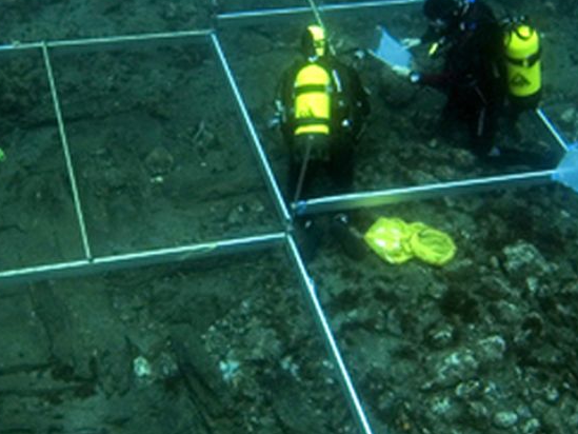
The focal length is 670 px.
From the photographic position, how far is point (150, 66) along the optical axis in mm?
7150

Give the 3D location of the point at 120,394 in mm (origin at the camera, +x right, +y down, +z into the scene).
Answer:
(-1220, 1284, 4826)

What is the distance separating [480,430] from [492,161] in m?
2.74

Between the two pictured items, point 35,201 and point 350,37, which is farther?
point 350,37

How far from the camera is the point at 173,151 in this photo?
6413 millimetres

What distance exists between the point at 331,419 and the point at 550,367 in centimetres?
179

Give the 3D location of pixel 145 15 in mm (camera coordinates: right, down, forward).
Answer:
(-1678, -2361, 7811)

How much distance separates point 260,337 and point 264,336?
0.03 m

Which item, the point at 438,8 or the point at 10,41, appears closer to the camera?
the point at 438,8

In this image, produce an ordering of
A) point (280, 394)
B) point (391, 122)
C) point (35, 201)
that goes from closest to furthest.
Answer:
point (280, 394)
point (35, 201)
point (391, 122)

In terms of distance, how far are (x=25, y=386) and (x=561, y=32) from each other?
7.20 metres

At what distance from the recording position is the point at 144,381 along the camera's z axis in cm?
491

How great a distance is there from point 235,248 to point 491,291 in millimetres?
2148

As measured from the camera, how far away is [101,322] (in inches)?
204

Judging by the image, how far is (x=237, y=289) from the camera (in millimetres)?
5475

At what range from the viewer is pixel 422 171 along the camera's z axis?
21.2ft

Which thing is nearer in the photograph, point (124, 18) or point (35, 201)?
point (35, 201)

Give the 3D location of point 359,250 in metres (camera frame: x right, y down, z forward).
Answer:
(0.59, 0.28, 5.66)

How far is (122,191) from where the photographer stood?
6052 millimetres

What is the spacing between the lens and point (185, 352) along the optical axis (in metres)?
5.06

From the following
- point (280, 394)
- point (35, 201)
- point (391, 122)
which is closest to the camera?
point (280, 394)

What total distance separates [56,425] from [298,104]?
296cm

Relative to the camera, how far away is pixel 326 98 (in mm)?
5282
